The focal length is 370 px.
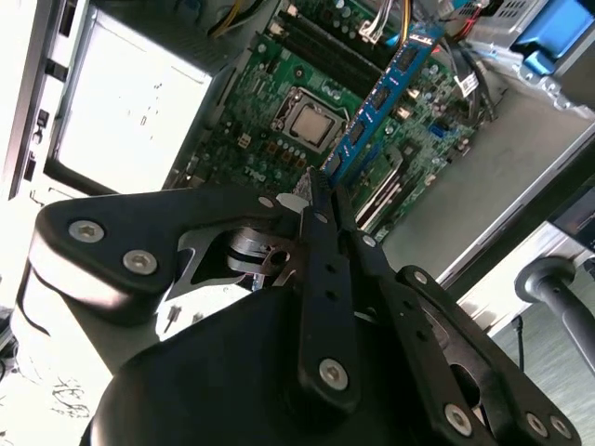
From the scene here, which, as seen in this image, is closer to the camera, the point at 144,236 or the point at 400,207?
the point at 144,236

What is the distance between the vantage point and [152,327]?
7.6cm

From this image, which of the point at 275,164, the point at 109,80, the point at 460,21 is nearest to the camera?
the point at 109,80

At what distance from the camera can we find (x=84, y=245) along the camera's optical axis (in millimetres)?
71

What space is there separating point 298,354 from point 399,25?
1.115ft

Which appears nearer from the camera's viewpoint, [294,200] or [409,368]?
[409,368]

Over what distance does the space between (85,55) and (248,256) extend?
0.673 feet

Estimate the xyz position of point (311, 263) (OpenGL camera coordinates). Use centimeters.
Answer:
(0.4, -1.1, -9.4)

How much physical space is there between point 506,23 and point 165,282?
290 millimetres

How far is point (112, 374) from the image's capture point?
0.064 m

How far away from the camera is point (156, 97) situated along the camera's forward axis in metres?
0.246

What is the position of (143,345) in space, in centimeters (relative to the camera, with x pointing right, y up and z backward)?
(-3.0, -2.5, -7.2)

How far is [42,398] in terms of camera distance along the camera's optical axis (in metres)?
1.812

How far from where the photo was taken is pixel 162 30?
263 millimetres

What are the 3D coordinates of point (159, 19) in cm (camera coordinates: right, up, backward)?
(-10.7, 15.7, -28.5)

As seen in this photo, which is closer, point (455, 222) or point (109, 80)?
point (109, 80)

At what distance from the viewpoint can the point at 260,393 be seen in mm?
64

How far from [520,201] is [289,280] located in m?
0.244

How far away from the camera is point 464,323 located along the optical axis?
10.5cm

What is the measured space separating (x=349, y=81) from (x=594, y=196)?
337 mm

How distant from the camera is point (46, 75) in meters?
0.230

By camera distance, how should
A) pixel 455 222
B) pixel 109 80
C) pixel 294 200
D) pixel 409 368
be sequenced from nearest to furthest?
pixel 409 368 < pixel 294 200 < pixel 109 80 < pixel 455 222

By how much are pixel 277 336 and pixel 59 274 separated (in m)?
0.044
